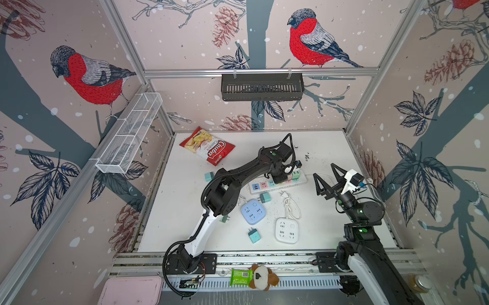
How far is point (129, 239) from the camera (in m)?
0.855
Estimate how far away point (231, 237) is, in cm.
81.8
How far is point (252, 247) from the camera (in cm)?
79.6
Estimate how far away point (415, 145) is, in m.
0.728
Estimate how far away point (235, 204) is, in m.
0.601
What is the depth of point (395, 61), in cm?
87.0
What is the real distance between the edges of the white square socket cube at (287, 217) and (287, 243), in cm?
10.8
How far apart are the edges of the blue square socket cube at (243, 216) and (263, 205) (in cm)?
10.5
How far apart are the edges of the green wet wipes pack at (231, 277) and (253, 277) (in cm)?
8.5
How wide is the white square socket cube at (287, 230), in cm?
10.3
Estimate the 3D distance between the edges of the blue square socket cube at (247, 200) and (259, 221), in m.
0.110
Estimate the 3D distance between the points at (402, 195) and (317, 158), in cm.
41.7
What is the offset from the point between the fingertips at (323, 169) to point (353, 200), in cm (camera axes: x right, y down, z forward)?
7.6, 10.0, -6.9
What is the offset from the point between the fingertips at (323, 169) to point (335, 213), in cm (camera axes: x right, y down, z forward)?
4.5, 17.0, -0.2
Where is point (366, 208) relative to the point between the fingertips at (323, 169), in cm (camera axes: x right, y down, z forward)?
7.3, 10.2, -14.7
